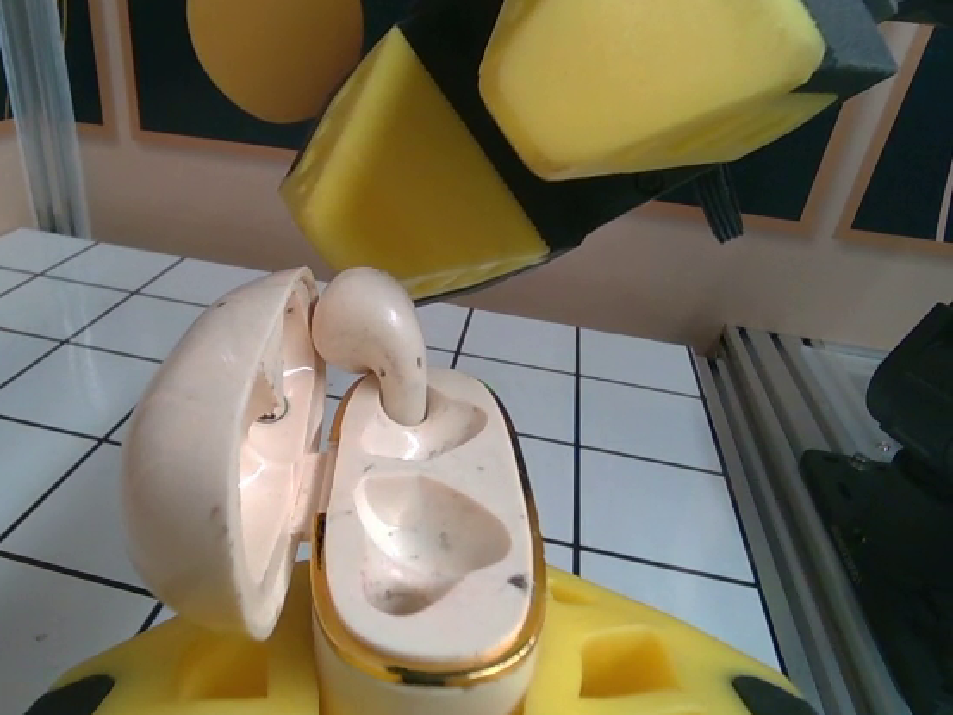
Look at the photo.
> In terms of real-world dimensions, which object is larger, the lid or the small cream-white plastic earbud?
The lid
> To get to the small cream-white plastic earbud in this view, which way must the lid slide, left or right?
Right
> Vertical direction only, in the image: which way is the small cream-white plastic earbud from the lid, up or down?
Up
